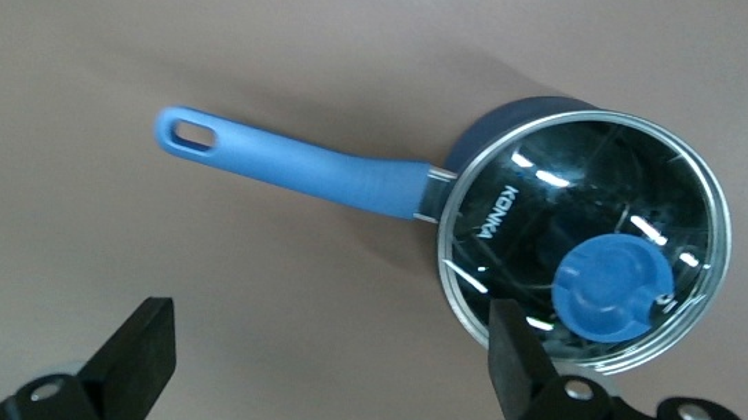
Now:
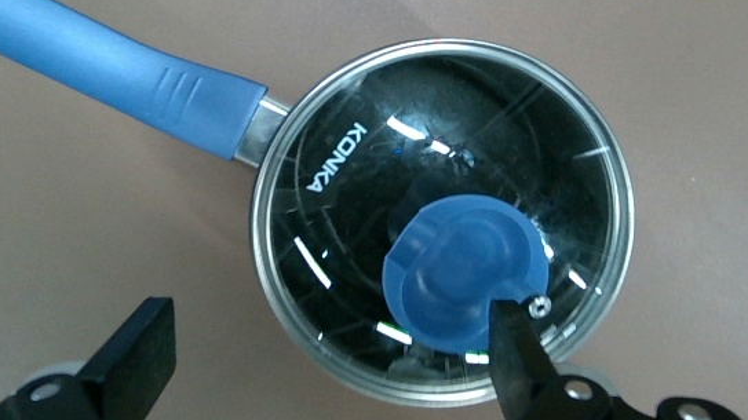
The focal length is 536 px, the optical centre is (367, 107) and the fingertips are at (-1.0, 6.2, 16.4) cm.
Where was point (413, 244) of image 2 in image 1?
[570, 271]
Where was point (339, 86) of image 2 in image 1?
[489, 159]
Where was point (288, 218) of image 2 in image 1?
[463, 256]
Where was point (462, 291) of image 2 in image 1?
[609, 298]
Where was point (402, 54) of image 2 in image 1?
[536, 128]
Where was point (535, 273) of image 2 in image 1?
[662, 280]
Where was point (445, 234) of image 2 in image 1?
[591, 261]
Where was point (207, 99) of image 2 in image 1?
[393, 182]
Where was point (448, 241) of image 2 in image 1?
[594, 266]
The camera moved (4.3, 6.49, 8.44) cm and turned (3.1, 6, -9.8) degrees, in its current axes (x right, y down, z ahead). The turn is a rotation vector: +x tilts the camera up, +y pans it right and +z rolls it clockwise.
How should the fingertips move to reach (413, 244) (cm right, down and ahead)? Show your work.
In image 1: (570, 271)
Lens distortion: small
Without the rotation = (570, 271) rotated by (-3.1, -6, 9.8) degrees = (479, 325)
Disparity in y = 325 − 244 = 81 px
Pixels from centre = 325 − 107 = 218 px
Depth = (focal length × move down − pixels from centre × move ahead) ÷ disparity = (536 × 6.49 − 218 × 8.44) ÷ 81 = (3478.64 − 1839.92) ÷ 81 = 1638.72 ÷ 81 = 20.2 cm
Right of the camera = (x − centre x) × depth ÷ focal length = (413 − 367) × 20.2 ÷ 536 = 1.7 cm
Down from the camera = (y − centre y) × depth ÷ focal length = (244 − 107) × 20.2 ÷ 536 = 5.2 cm
Offset = (right, down, depth) − fingertips = (1.7, 5.2, 20.2) − (-1.0, 6.2, 16.4) = (2.7, -1.0, 3.8) cm
If I closed now, would that point be between the fingertips? no
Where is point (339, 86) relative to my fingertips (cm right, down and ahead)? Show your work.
In image 1: (489, 159)
Lens distortion: small
Without the rotation = (489, 159) rotated by (-3.1, -6, 9.8) degrees = (419, 202)
Disparity in y = 202 − 86 = 116 px
Pixels from centre = 202 − 107 = 95 px
Depth = (focal length × move down − pixels from centre × move ahead) ÷ disparity = (536 × 6.49 − 95 × 8.44) ÷ 116 = (3478.64 − 801.8) ÷ 116 = 2676.84 ÷ 116 = 23.1 cm
Right of the camera = (x − centre x) × depth ÷ focal length = (339 − 367) × 23.1 ÷ 536 = -1.2 cm
Down from the camera = (y − centre y) × depth ÷ focal length = (86 − 107) × 23.1 ÷ 536 = -0.9 cm
Offset = (right, down, depth) − fingertips = (-1.2, -0.9, 23.1) − (-1.0, 6.2, 16.4) = (-0.2, -7.1, 6.7) cm
If I closed now, would that point be between the fingertips? no
